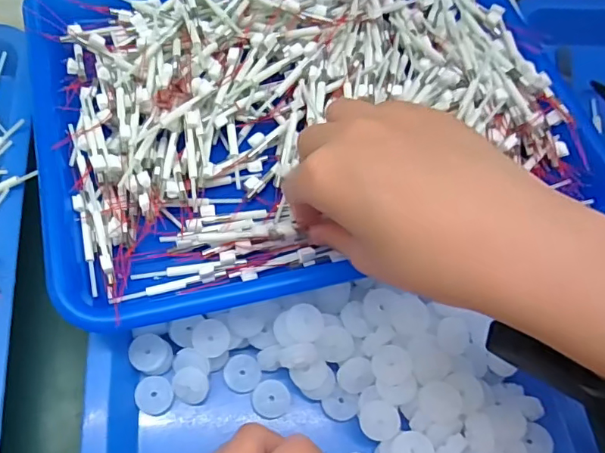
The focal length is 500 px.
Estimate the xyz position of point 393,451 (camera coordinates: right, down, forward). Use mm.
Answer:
(47, 120, 262)

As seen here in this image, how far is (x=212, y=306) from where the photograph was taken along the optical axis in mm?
266

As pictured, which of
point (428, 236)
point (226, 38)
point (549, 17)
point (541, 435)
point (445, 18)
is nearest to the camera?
point (428, 236)

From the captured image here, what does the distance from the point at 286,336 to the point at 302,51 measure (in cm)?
17.3

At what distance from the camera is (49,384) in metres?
0.274

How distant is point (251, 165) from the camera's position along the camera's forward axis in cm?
29.9

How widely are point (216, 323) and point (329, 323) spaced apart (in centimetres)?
6.4

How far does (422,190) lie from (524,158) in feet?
0.586

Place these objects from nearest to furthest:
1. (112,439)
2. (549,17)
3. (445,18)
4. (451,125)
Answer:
1. (451,125)
2. (112,439)
3. (445,18)
4. (549,17)

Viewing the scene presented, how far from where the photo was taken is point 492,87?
33.3cm

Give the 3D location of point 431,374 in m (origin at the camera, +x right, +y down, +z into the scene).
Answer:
(0.069, 0.081, 0.275)

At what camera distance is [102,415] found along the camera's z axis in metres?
0.239

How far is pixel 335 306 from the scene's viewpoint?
0.288 m

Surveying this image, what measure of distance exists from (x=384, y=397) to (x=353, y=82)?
7.28 inches

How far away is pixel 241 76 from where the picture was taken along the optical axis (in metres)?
0.306

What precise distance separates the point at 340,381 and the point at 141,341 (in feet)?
0.379

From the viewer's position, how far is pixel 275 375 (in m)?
0.286

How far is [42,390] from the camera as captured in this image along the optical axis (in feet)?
0.891

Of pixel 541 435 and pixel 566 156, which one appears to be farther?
pixel 566 156

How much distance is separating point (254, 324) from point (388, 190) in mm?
128

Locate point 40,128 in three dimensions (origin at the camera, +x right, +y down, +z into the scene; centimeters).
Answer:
(-14.9, -5.5, 26.9)

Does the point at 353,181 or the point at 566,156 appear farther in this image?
the point at 566,156

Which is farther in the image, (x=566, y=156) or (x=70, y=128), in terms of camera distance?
(x=566, y=156)
